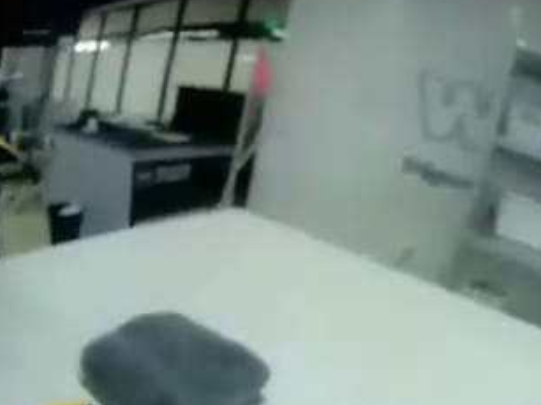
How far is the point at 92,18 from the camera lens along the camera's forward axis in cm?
510.5

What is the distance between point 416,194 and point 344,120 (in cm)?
75.5

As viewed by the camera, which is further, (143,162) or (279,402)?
(143,162)

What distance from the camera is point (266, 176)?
9.814 ft

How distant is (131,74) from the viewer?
4.708 meters

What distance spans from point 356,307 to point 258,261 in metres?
0.261

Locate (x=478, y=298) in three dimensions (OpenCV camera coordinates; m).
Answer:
(1.248, 0.556, 1.943)

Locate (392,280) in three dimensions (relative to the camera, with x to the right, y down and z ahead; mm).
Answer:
(310, 197, 901)

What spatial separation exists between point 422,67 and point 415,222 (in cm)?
113.4

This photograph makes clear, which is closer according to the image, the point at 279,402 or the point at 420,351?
the point at 279,402

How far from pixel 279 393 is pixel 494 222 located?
199.7 centimetres

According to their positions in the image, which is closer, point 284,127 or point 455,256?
point 455,256

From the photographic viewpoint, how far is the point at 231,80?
3.882 m

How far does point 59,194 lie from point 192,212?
3.720 ft

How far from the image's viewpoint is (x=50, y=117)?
326.3cm

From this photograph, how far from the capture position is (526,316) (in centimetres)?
206.2

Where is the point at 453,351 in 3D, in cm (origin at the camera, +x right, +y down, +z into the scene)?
(35.2, 28.2, 61.6)

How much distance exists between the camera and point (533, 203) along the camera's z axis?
1.740 metres

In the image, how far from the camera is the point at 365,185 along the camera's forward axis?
2.716 metres

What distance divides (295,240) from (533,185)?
1941 mm

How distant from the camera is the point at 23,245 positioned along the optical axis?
7.216 ft

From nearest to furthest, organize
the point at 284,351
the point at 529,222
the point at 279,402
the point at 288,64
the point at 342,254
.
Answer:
the point at 279,402 < the point at 284,351 < the point at 342,254 < the point at 529,222 < the point at 288,64

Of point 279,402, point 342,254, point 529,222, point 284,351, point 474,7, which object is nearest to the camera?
point 279,402
